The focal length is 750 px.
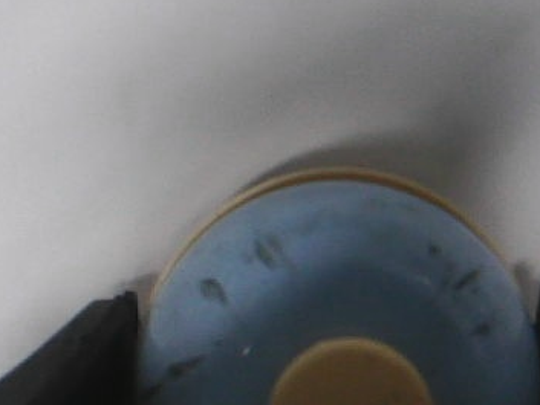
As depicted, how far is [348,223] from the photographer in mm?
93

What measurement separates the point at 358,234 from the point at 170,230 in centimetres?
4.3

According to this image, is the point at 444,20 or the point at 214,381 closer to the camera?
the point at 214,381

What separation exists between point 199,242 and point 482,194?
0.051 meters

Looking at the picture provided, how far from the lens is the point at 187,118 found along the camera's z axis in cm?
12.5

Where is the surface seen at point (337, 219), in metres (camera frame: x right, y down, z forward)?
(0.008, 0.002, 0.094)

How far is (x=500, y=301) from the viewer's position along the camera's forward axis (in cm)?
9.5

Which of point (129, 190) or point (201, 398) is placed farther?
point (129, 190)

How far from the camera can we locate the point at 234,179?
125 mm

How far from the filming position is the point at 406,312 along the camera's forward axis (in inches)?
3.49

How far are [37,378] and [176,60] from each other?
0.057 m

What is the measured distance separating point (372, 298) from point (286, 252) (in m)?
0.012

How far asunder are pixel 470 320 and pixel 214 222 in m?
0.038

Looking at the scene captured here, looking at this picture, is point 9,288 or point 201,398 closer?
point 201,398

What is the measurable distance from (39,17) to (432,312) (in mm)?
79

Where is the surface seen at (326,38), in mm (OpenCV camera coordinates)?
(9, -27, 124)

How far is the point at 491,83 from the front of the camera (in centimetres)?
12.4

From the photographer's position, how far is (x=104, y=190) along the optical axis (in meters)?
0.126

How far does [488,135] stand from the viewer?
0.124m

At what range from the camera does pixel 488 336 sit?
3.71 inches

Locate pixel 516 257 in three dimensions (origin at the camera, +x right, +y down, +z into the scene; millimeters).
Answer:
(42, 9, 125)
